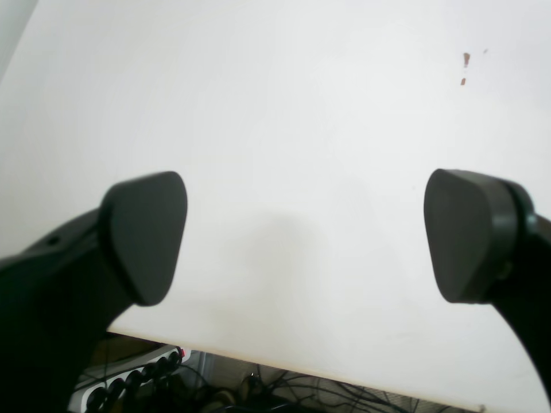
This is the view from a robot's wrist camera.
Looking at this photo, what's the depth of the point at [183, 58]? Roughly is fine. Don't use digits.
twenty-seven centimetres

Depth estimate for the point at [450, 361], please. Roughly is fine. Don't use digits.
fourteen centimetres

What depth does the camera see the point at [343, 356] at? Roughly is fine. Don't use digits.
sixteen centimetres

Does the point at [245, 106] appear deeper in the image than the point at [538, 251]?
yes

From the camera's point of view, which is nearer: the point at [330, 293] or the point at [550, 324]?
the point at [550, 324]

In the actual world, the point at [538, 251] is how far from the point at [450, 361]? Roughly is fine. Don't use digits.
eleven centimetres

